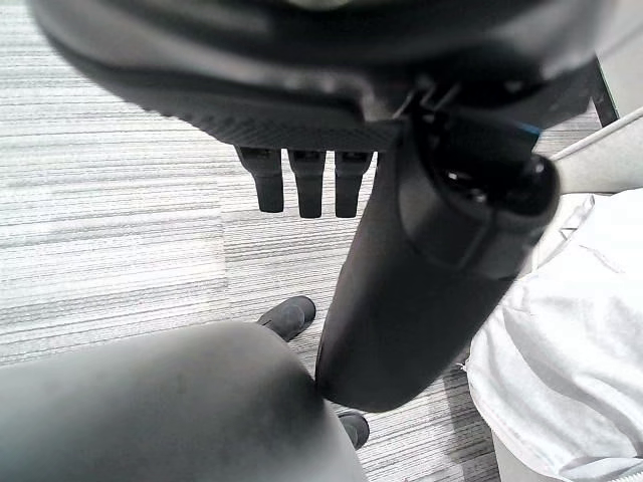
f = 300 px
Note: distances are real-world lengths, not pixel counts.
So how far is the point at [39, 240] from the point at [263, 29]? 698 mm.
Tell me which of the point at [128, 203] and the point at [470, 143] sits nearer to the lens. The point at [470, 143].
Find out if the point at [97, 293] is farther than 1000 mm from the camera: No.
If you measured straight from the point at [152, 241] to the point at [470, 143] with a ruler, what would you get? 628 mm.
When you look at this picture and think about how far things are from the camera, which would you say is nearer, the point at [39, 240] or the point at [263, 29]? The point at [263, 29].
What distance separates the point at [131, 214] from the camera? 566 mm.
